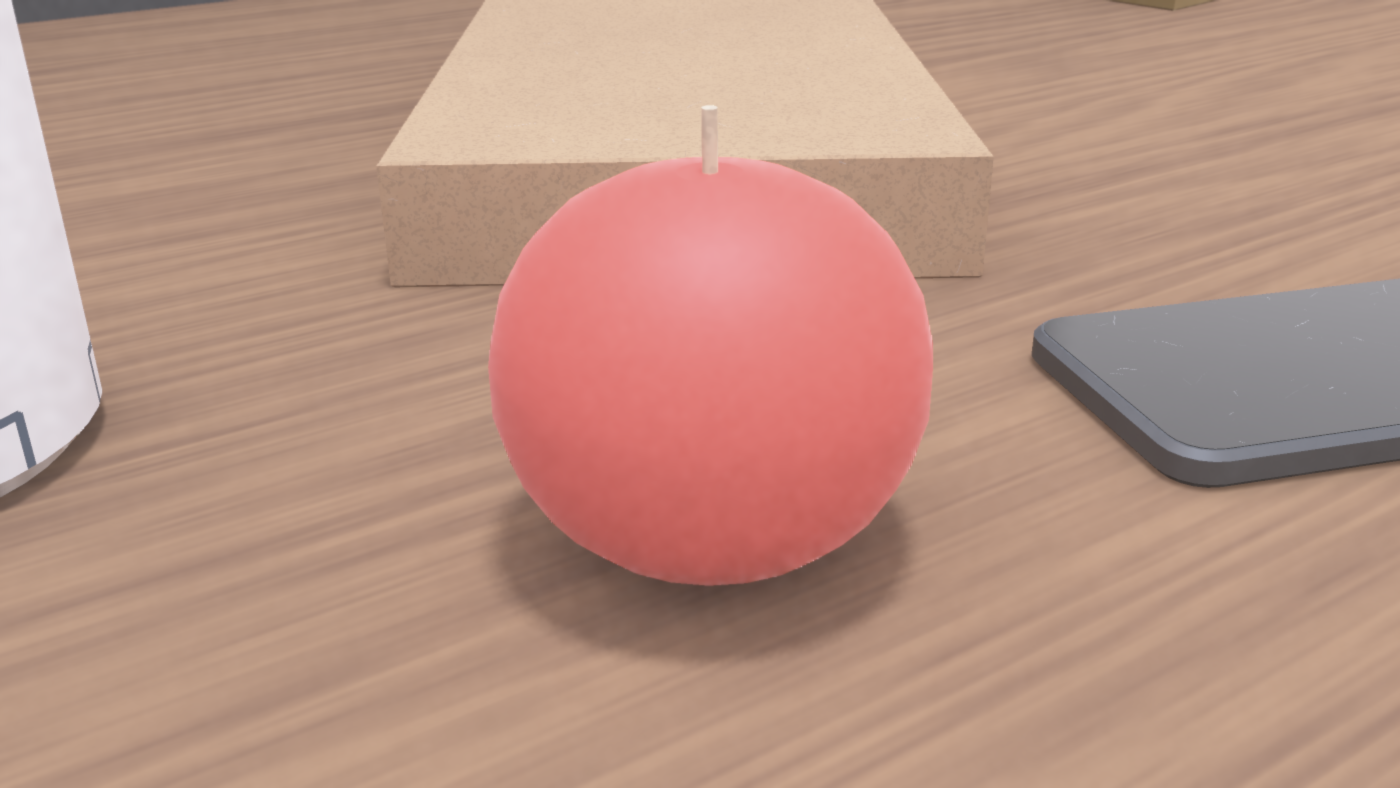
### Checking: how far is the box at pixel (x=639, y=102) from my camera right now? Roughly is fine.
About 15 inches from the camera.

### How far off is the point at (x=1153, y=401) from whoever took this picture? Roughly is fine.
The point at (x=1153, y=401) sits about 11 inches away.

### Which has the lower depth value, the point at (x=375, y=373) or the point at (x=543, y=263)?
The point at (x=543, y=263) is closest.

### Of the point at (x=909, y=353) and the point at (x=712, y=13), which one is farther from the camera?
It's the point at (x=712, y=13).

